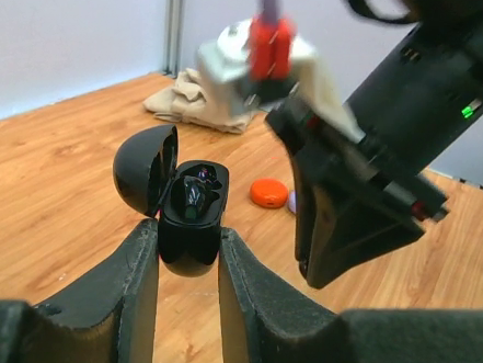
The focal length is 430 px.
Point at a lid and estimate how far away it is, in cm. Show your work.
Location: (146, 159)
Edge pixels: (118, 151), (173, 176)
Size in pixels = √((173 - 118)² + (176 - 151)²) = 60 px
True size ≈ 2.0 cm
Distance from the camera = focal length × true size / size in pixels = 430 × 2.0 / 60 = 14.3 cm
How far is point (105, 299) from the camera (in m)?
0.081
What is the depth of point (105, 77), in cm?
88.8
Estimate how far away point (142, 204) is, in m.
0.133
